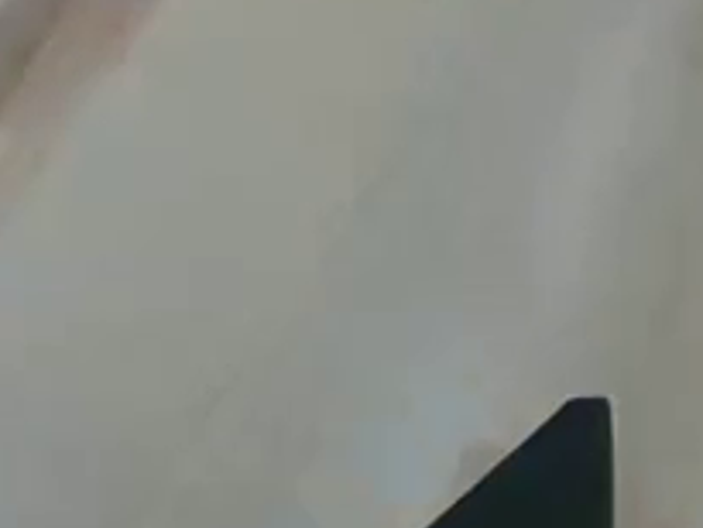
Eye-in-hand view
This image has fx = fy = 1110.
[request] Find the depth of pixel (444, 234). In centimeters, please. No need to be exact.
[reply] around 20cm
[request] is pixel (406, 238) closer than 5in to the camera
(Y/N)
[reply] N
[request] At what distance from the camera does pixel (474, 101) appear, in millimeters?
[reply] around 214mm
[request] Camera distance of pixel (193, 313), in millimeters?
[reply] around 197mm
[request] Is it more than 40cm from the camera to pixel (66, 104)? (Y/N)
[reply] N
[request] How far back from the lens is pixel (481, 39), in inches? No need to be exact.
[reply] around 9in
